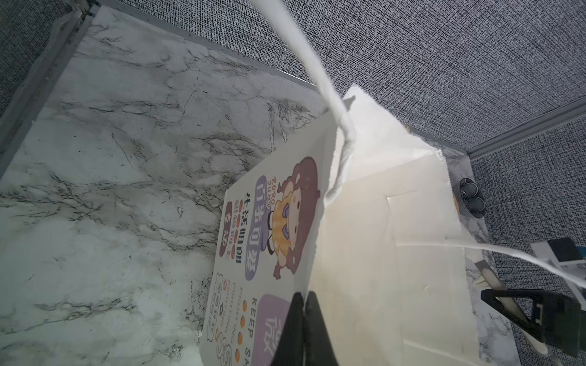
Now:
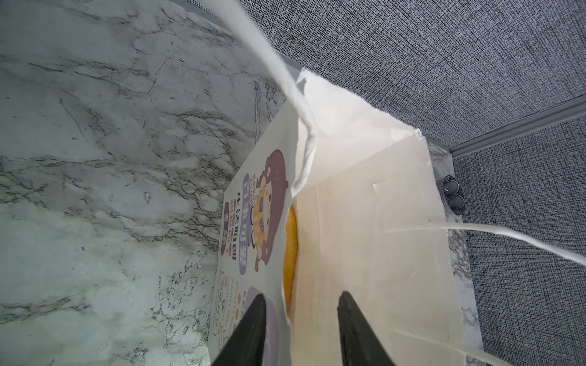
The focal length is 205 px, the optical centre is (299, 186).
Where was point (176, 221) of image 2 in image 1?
[204, 232]
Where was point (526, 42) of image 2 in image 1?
[534, 41]
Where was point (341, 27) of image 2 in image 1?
[345, 47]
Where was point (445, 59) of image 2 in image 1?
[450, 64]
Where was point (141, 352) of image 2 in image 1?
[177, 348]
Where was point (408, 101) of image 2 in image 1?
[417, 108]
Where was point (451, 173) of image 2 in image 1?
[470, 175]
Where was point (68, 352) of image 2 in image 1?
[120, 346]
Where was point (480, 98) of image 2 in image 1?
[492, 99]
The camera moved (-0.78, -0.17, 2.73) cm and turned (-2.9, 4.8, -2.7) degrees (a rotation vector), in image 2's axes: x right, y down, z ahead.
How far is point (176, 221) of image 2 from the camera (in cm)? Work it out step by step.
Same point in image 1: (204, 232)
Lens distortion: small
Corrected for the turn = (204, 232) rotated by (2.9, -4.8, 2.7) degrees = (181, 218)
Parallax in x = 181 - 176 = 5 px, too small to triangulate
Estimated depth ~ 29.4 cm
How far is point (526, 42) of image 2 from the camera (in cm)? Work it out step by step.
Same point in image 1: (534, 41)
Lens distortion: small, but non-square pixels can throw off triangulation
Estimated depth ~ 44.2 cm
